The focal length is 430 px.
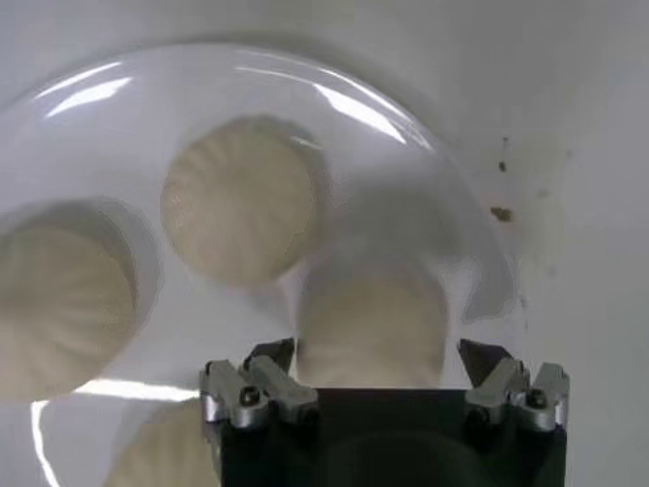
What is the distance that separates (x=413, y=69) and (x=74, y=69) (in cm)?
19.2

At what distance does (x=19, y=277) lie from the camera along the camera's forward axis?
213 mm

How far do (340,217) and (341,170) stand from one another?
0.03 metres

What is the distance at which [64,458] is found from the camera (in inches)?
9.07

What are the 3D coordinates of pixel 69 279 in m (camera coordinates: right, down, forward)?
(-0.123, 0.018, 0.219)

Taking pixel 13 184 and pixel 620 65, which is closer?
pixel 13 184

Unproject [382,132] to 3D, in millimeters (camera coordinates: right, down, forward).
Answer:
(32, -60, 235)

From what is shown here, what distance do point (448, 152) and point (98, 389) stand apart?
226 millimetres

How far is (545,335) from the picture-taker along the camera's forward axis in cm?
25.3

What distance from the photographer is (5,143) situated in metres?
0.22

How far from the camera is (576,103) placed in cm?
26.4

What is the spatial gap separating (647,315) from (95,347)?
318mm

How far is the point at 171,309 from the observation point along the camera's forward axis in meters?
0.24

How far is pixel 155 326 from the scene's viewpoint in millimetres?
237

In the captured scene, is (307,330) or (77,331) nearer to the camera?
(77,331)

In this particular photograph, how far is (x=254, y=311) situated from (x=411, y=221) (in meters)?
0.10

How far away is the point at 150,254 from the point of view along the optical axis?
0.24m

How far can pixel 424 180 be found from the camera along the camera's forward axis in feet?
0.79

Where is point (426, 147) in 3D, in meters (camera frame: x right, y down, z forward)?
(0.057, -0.053, 0.236)

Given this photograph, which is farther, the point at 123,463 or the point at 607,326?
the point at 607,326

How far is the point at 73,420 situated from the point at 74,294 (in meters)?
0.07
